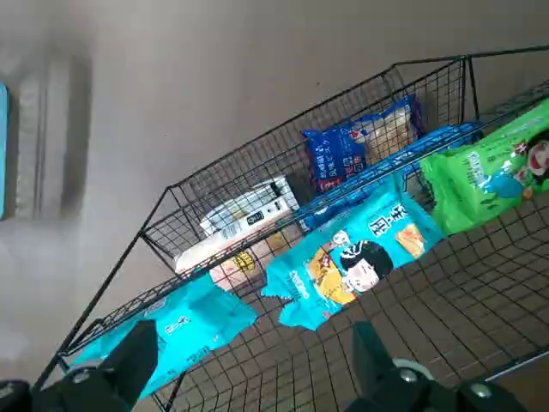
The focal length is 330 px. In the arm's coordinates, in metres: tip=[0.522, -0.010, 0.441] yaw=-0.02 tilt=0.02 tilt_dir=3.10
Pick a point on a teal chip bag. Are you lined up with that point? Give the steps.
Teal chip bag: at (348, 266)
Where the gripper would land: (264, 282)
Gap right in the image ≈ 0.052 m
Gap up in the image ≈ 0.013 m
Image right, in the arm's axes = (cos(yaw), sin(yaw)) = (cos(-0.02), sin(-0.02)) = (1.000, -0.020)
Image up, in the arm's axes = (-sin(yaw), cos(yaw)) = (0.020, 1.000)
Move = gap right * image right + gap up * image up = 0.052 * (1.000, -0.020) + 0.013 * (0.020, 1.000) = (0.052, 0.012) m
New position = tip + move = (0.522, -0.010) + (0.052, 0.012) = (0.574, 0.002) m
Length of the move = sqrt(0.052^2 + 0.012^2) = 0.053 m
Lined up (within 0.02 m)? 0.053 >= 0.02, so no
